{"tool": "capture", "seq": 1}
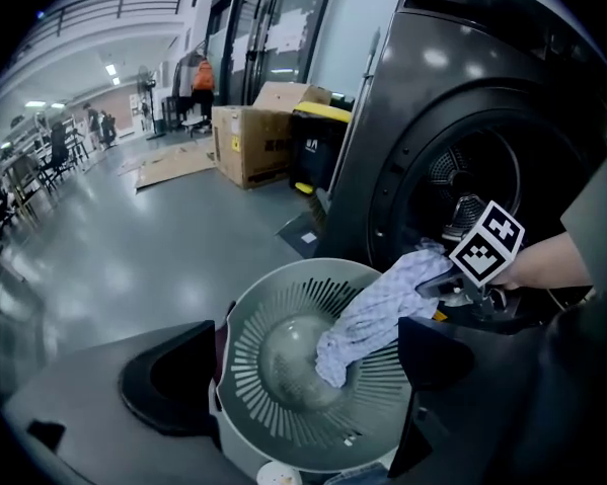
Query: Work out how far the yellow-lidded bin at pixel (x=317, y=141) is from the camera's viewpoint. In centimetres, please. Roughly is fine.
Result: roughly 74 cm
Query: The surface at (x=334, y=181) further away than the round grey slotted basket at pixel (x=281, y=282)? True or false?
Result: true
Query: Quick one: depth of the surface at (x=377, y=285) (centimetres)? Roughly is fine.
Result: roughly 26 cm
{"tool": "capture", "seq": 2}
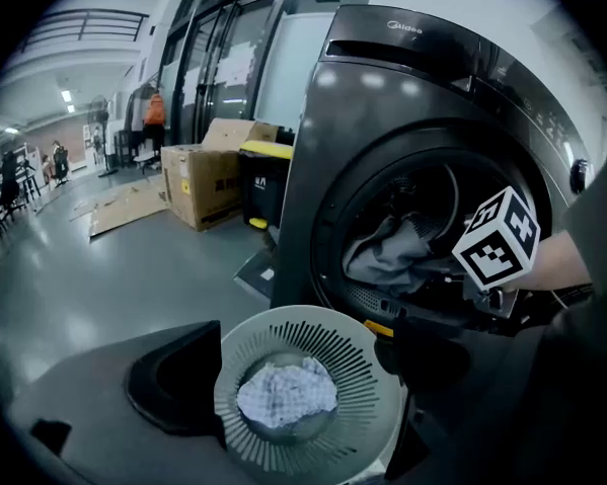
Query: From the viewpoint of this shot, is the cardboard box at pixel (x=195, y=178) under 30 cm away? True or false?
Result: false
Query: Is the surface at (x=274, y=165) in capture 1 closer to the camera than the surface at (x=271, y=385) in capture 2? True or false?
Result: false
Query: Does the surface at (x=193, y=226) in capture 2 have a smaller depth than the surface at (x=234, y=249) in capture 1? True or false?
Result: false
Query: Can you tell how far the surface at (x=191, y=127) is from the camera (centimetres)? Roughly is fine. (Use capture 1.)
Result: roughly 183 cm
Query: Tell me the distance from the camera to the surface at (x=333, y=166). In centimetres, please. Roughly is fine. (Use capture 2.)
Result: roughly 20 cm
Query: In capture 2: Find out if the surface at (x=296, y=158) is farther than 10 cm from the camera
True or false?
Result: true
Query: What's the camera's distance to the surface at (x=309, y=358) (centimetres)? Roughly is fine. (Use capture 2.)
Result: roughly 42 cm
